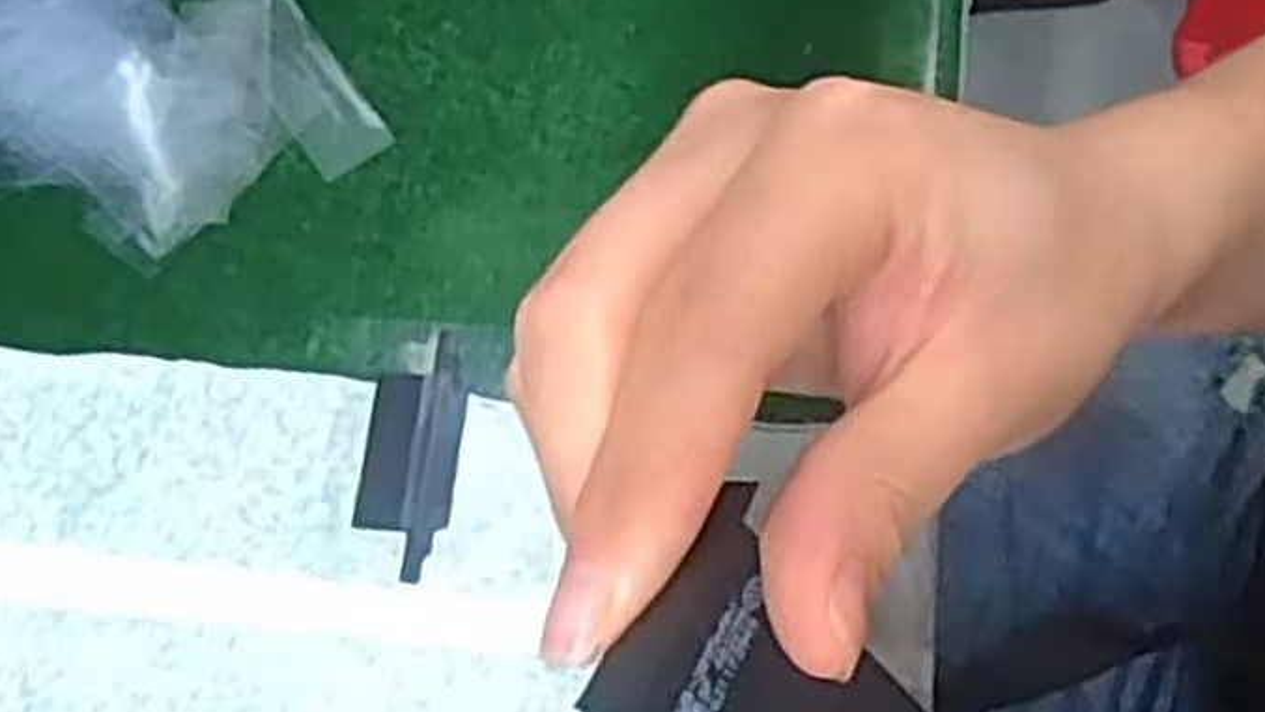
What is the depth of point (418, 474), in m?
0.28
